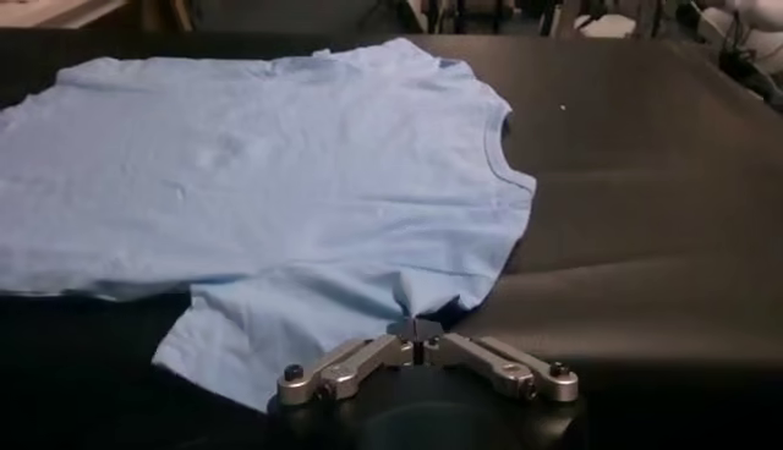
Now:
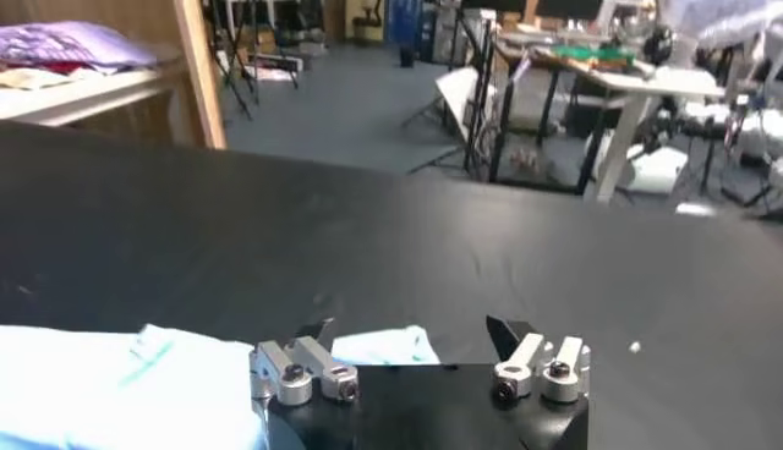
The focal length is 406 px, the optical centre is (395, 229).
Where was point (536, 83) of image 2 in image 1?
out of view
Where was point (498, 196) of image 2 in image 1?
[468, 42]
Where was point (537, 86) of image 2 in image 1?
out of view
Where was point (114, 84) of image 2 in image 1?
out of view
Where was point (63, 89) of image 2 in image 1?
out of view
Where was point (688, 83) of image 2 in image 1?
out of view
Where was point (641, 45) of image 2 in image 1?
out of view
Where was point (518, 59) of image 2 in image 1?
out of view
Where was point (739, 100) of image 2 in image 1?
out of view
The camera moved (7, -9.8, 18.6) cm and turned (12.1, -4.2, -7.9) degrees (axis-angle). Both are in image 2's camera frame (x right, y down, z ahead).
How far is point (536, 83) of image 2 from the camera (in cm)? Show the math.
In image 1: out of view, so can't triangulate
Depth ≈ 358.0 cm
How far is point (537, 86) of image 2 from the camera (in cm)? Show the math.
In image 1: out of view, so can't triangulate
Depth ≈ 358.2 cm
